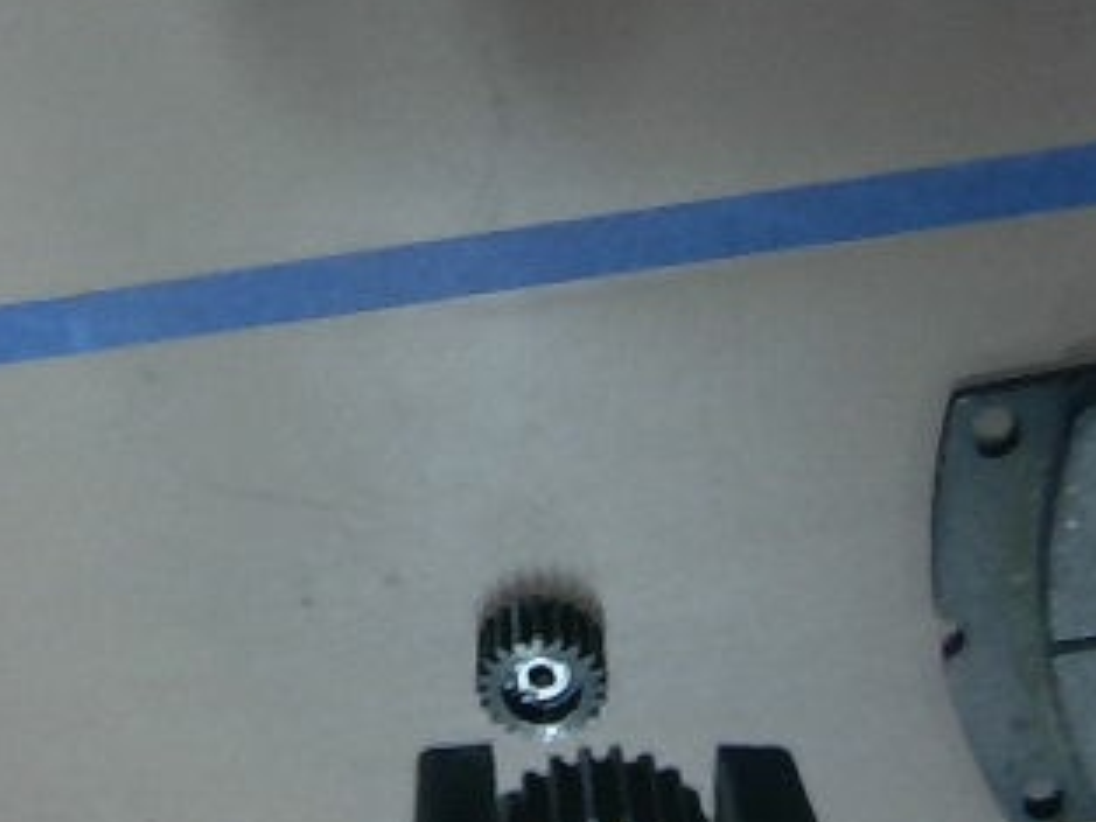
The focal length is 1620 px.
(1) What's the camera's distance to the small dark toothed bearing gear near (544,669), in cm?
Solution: Approx. 26.8 cm
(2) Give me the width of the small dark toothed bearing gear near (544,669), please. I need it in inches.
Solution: Approx. 0.8 in
